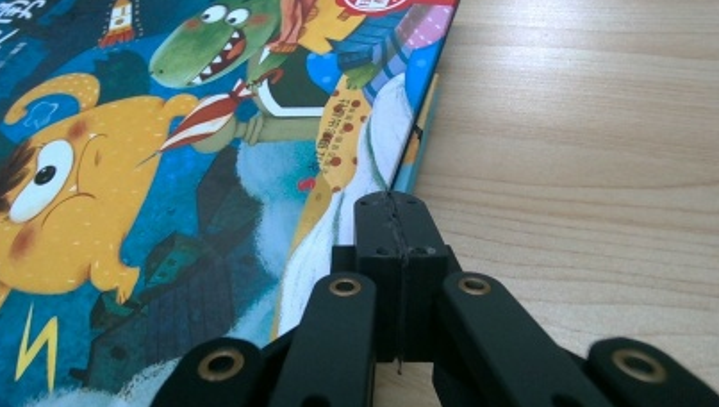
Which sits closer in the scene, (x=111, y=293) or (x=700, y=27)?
(x=111, y=293)

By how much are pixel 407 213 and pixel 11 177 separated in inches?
6.45

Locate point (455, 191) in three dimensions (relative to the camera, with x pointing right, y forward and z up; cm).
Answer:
(3.6, 14.5, 0.4)

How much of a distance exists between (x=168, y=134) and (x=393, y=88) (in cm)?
9.1

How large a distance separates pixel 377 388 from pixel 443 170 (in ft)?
0.27

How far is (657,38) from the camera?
0.17 meters

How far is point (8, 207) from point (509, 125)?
0.20 meters

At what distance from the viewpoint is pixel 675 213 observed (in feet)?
0.42

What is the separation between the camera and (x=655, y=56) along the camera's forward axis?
0.16m

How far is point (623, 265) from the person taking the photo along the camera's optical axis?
0.401 feet

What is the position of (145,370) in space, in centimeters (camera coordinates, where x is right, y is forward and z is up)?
(-5.0, 8.9, -3.9)

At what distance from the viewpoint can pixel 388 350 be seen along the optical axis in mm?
78

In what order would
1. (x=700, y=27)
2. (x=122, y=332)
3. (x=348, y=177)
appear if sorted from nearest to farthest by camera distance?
(x=122, y=332) < (x=348, y=177) < (x=700, y=27)

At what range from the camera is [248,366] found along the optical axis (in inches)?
2.13

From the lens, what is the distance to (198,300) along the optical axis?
0.10 meters

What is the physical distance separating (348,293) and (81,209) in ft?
0.37

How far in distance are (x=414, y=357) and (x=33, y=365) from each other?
0.305 feet

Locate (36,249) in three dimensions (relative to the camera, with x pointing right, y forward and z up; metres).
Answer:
(-0.103, 0.122, -0.015)

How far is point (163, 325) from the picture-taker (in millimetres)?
95

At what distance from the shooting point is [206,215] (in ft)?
0.39

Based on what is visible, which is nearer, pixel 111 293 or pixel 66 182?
pixel 111 293

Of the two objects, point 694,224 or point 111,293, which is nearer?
point 111,293

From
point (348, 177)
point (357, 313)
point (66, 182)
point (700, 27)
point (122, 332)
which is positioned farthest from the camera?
point (700, 27)
